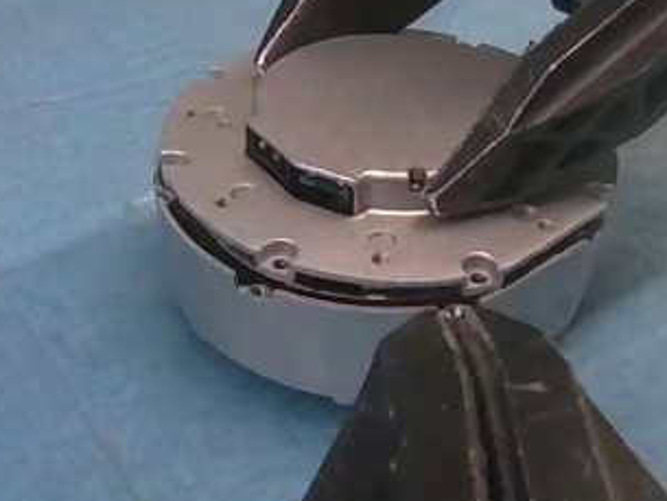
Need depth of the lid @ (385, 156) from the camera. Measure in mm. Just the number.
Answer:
157
